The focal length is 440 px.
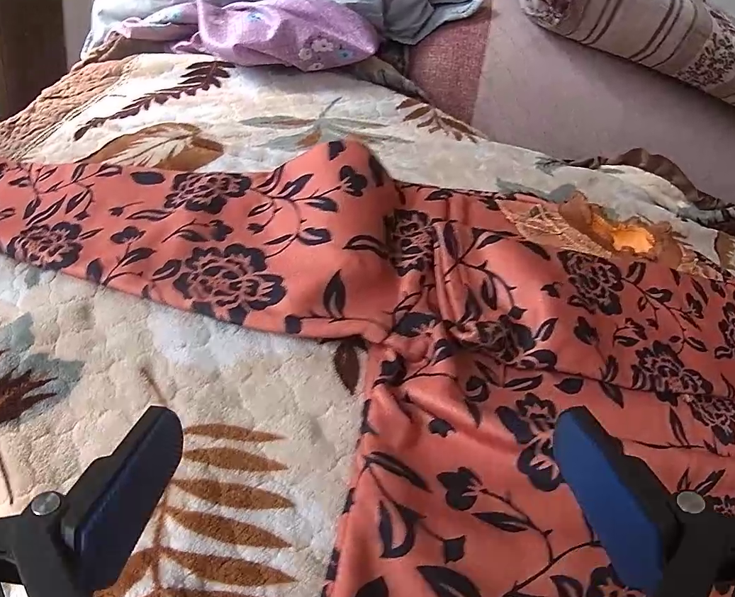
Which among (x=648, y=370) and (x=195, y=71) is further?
(x=195, y=71)

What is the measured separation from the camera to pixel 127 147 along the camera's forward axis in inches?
14.38

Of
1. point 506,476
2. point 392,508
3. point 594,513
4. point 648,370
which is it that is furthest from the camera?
point 648,370

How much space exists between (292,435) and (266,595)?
8.2 centimetres

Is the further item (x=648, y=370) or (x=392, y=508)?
(x=648, y=370)

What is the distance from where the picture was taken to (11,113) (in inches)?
26.24

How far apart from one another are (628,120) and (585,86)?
82 millimetres

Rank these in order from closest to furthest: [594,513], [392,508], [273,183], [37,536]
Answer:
1. [37,536]
2. [594,513]
3. [392,508]
4. [273,183]

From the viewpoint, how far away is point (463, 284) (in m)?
0.29

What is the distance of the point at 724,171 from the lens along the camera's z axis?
0.50m

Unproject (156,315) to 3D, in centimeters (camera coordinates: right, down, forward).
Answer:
(-12.8, 1.1, 24.2)

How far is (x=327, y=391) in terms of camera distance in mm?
230

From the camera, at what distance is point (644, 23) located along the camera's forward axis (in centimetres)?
38.1

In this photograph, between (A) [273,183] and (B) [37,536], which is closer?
(B) [37,536]

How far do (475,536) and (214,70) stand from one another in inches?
22.35

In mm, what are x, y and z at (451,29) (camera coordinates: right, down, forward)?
(117, -371, 511)

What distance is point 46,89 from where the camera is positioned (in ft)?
1.45

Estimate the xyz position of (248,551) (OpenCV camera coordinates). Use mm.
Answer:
(-51, 109, 159)

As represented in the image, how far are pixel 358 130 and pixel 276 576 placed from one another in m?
0.43

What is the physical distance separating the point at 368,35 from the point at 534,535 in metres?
0.55

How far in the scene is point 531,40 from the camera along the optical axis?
0.49m

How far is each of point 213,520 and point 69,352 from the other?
13.0 cm

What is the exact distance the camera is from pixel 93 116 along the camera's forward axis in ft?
1.34
